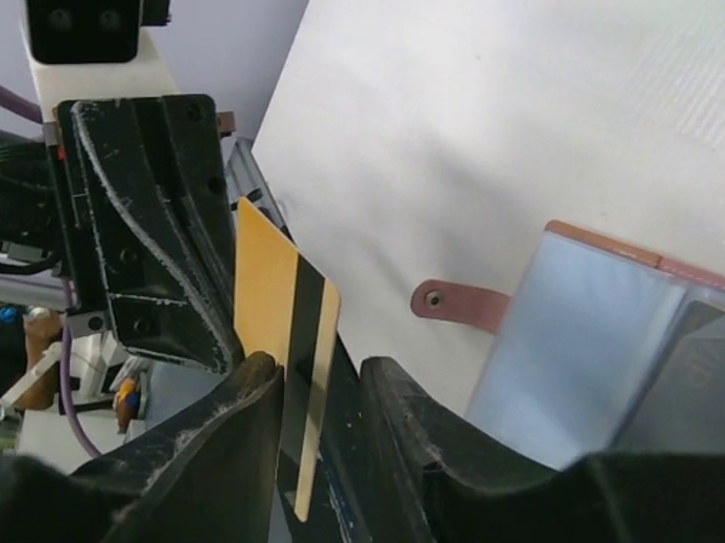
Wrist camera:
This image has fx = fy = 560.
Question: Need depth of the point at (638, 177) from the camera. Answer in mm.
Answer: ~233 millimeters

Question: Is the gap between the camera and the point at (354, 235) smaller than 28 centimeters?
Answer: Nope

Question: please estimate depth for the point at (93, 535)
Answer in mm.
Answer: ~38 millimeters

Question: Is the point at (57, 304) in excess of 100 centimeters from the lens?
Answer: Nope

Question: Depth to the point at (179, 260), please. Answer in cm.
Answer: ~19.3 centimeters

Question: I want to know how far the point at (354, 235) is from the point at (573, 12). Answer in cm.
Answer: ~20.4 centimeters

